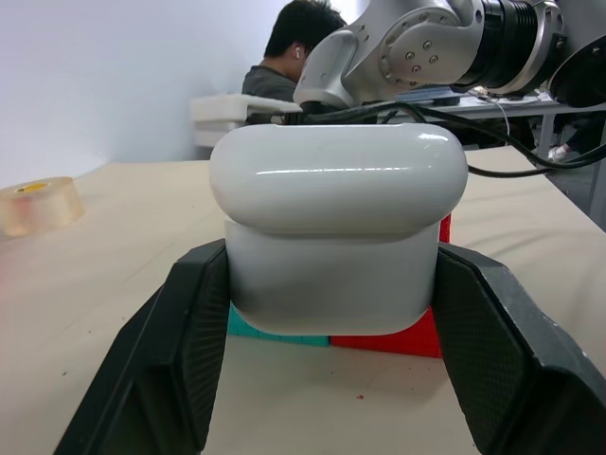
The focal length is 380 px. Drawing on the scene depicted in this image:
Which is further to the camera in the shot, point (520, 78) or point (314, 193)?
point (520, 78)

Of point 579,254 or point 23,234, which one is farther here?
point 23,234

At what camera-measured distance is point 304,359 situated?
22.5cm

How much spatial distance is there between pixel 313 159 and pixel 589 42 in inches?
10.25

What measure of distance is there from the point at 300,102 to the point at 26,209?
0.455 meters

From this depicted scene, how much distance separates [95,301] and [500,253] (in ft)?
1.152

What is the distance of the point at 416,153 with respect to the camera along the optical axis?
0.247 feet

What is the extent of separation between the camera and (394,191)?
74mm

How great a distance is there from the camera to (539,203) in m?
0.410

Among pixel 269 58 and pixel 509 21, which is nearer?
pixel 509 21

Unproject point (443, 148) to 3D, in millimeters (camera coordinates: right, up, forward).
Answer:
(29, 16, 76)

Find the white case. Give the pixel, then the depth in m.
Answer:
(336, 228), 0.078 m

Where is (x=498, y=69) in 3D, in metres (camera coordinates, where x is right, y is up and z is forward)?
(0.134, 0.107, 0.250)

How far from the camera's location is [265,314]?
0.291ft

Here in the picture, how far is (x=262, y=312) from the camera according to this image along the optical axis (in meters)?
0.089

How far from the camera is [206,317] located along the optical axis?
0.072m

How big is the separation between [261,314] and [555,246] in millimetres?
324

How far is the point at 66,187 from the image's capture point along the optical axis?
1.800 feet
